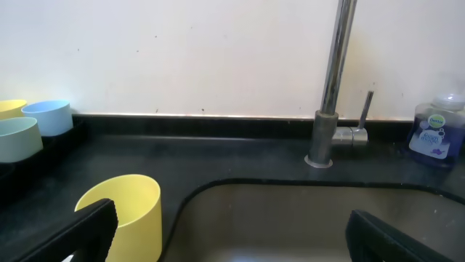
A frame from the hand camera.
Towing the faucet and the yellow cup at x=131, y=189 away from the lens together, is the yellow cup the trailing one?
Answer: yes
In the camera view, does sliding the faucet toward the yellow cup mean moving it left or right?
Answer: left
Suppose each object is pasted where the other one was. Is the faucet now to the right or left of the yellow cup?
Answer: left
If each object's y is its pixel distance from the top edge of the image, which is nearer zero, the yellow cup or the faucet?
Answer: the faucet
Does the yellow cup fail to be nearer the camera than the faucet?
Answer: no
